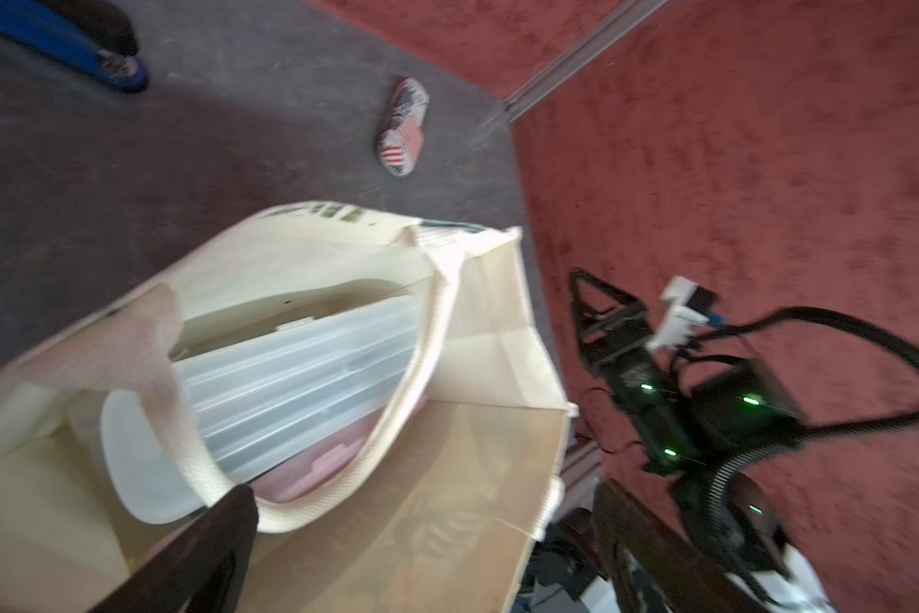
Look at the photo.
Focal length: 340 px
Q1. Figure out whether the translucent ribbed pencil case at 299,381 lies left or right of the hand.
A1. left

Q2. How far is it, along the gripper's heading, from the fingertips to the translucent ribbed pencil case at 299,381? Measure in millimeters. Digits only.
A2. 124

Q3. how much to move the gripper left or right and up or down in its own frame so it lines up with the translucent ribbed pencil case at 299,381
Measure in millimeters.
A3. left 84, down 61

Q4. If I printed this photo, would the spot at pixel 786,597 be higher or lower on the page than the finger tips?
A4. lower

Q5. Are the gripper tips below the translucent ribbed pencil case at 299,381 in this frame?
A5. yes

